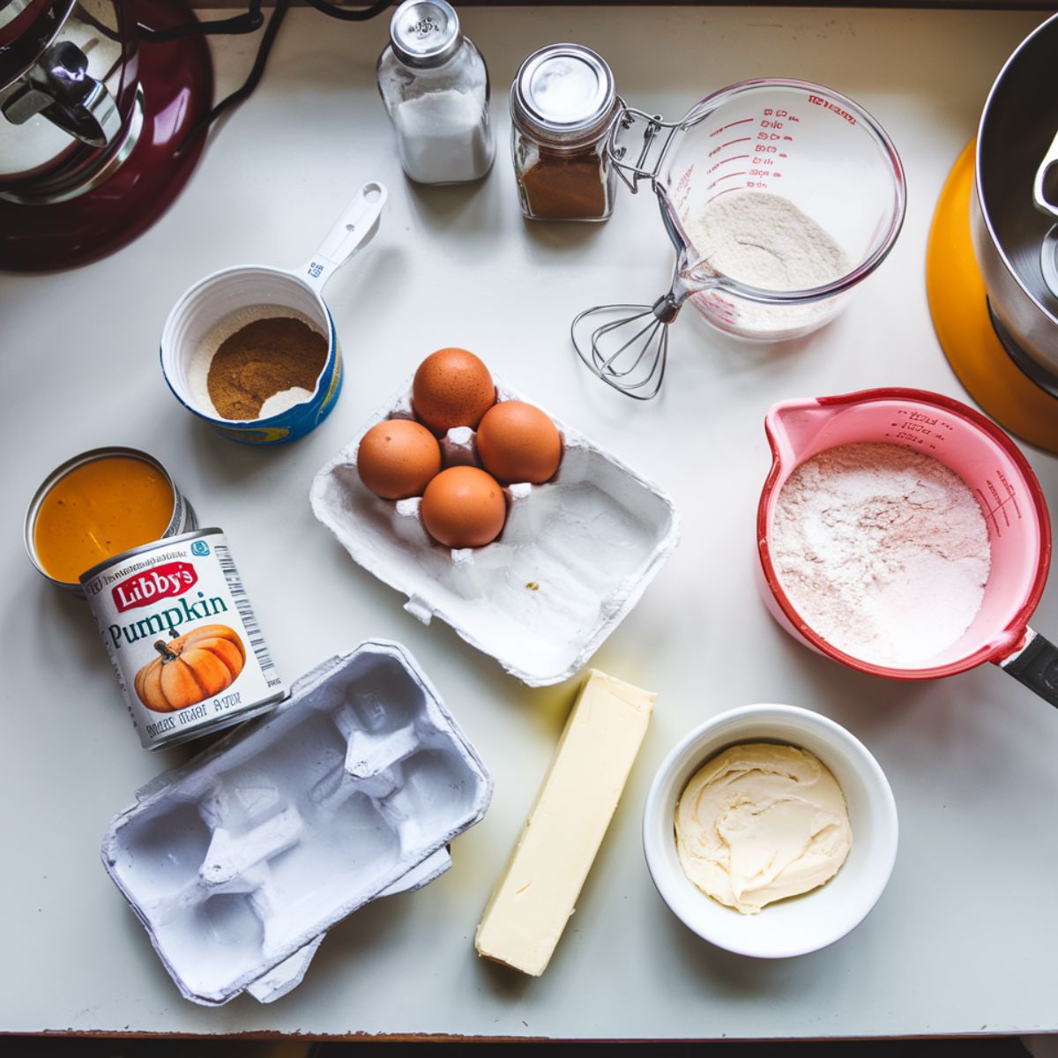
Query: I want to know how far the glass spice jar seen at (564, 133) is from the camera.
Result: About 59.8 cm
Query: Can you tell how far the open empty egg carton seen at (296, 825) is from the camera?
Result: About 61.4 cm
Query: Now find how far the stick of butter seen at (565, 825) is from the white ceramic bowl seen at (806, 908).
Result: About 10.4 cm
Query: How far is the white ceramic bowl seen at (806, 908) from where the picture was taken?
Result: About 58.7 cm
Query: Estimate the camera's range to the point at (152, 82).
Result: About 66.0 cm
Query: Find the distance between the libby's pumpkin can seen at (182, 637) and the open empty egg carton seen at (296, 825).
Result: About 10.5 cm
